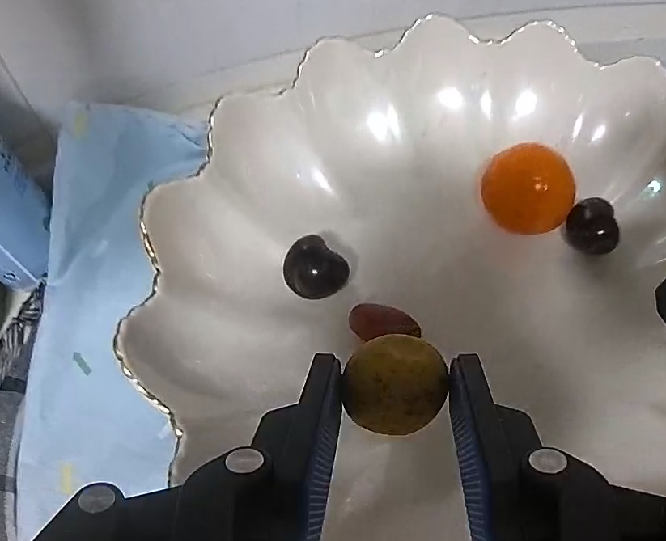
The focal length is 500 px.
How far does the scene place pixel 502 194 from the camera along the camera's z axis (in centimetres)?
21.6

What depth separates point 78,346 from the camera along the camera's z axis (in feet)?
0.818

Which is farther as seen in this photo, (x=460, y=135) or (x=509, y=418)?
(x=460, y=135)

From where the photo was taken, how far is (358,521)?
16.2 centimetres

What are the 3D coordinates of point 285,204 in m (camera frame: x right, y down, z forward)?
(-0.024, -0.032, 0.247)

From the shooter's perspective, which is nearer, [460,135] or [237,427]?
[237,427]

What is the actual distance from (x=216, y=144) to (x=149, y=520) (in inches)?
7.24

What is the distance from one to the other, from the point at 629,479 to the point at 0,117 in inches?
14.96

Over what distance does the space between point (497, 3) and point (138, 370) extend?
269mm

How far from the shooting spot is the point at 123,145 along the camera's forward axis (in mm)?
261

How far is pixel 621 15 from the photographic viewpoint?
10.26 inches

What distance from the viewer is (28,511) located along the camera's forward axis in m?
0.197

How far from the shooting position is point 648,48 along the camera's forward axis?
0.885 feet

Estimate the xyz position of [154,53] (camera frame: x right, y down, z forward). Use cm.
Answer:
(-10.3, -11.8, 24.6)

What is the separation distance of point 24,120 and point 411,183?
0.788 ft

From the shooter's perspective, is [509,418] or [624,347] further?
[624,347]

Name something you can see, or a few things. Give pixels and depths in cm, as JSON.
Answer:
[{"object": "white scalloped bowl", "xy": [482, 97], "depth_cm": 25.3}, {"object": "yellow-brown round fruit", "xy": [395, 404], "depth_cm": 11.4}]

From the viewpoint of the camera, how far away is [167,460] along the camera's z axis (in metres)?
0.209
